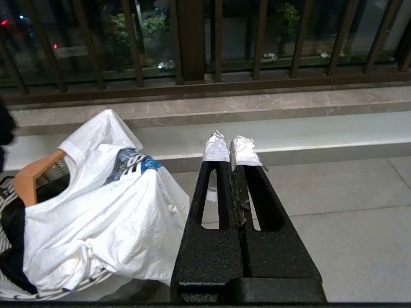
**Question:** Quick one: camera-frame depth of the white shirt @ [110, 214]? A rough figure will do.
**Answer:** Close to 50 cm.

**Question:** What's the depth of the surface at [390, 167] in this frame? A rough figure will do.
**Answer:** 102 cm or so.

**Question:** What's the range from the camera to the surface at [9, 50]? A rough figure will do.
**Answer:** I'd estimate 82 cm.

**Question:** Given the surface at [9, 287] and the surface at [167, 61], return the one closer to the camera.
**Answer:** It looks like the surface at [9, 287] is nearer.

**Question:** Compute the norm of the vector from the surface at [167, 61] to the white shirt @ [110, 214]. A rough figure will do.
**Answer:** Just about 58 cm.

